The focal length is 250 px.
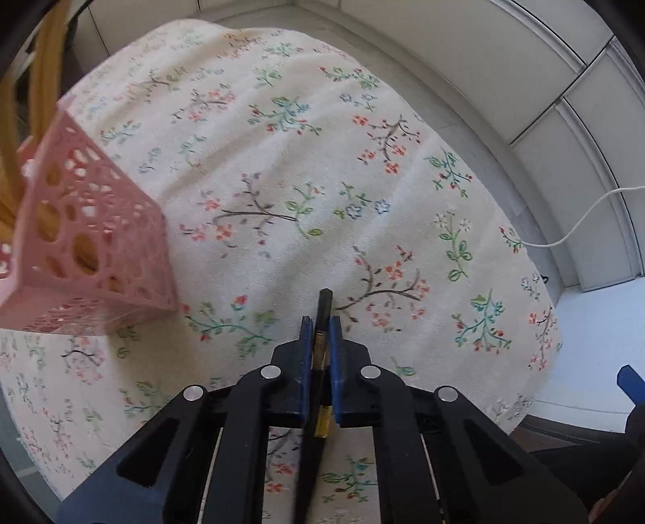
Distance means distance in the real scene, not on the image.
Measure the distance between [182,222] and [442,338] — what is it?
0.170 meters

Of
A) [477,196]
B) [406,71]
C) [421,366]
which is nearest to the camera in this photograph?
[421,366]

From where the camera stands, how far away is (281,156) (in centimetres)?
14.6

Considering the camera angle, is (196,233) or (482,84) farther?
(482,84)

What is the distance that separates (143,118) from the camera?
0.147 metres

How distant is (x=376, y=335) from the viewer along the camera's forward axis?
0.425 feet

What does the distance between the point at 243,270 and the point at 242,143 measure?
86 mm

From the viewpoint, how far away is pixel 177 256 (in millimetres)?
126

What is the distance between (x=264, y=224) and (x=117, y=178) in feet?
0.281

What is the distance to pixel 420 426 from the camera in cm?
6.4

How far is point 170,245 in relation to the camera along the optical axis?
5.02 inches

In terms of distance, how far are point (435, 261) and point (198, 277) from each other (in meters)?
0.139

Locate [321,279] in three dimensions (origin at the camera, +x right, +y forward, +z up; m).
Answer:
(0.000, 0.132, -0.009)

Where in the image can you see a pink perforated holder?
[89,258]

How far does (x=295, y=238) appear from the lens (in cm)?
13.6

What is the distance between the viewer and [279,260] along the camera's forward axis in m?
0.132

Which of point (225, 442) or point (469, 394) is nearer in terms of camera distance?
point (225, 442)

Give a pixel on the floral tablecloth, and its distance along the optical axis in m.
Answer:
(282, 161), 0.145 m

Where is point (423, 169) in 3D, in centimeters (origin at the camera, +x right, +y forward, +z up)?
(7.0, 15.4, 6.5)
